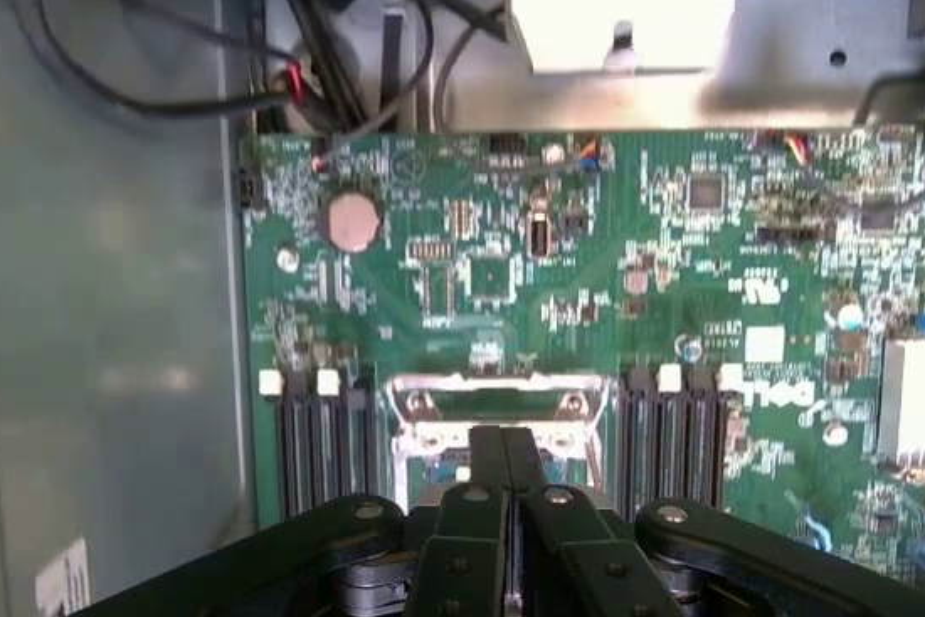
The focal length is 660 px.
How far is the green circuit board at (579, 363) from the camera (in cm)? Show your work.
Actual size ≈ 22.4 cm
Edge pixels: (251, 363), (883, 363)
Size in the image = 883 - 251 = 632 px
Depth = focal length · actual size / size in the image = 660 · 22.4 / 632 = 23.4 cm
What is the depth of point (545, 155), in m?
0.226
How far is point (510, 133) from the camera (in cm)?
22.7
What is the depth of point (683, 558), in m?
0.096
